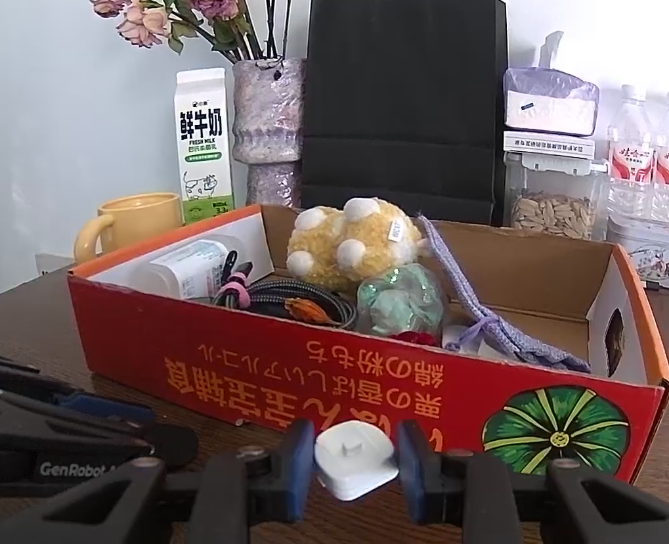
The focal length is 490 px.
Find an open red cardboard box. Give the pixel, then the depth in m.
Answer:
[289,367], 0.213 m

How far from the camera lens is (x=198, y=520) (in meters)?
0.066

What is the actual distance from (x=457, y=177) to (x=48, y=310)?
0.461 m

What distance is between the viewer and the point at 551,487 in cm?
7.8

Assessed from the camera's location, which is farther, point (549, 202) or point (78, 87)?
point (78, 87)

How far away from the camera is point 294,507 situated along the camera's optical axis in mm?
89

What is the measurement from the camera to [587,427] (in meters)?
0.159

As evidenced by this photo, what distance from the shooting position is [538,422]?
0.168 metres

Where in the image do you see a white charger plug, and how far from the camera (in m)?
(355, 466), 0.129 m

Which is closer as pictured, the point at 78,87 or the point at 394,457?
the point at 394,457

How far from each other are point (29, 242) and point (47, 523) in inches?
57.61

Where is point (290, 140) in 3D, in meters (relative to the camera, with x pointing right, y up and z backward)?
(-0.060, 0.179, -0.649)

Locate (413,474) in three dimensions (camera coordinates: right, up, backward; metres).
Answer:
(0.017, -0.045, -0.101)

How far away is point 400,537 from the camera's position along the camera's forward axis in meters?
0.173

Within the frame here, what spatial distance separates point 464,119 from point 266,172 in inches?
11.32

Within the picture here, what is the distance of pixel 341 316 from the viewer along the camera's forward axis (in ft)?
1.013

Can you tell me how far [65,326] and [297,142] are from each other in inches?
15.57

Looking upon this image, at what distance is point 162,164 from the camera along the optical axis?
2.979ft

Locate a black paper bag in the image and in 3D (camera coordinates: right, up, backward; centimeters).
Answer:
(401, 104), at (7.9, 20.3, -56.4)

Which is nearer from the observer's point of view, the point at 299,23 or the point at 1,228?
the point at 299,23
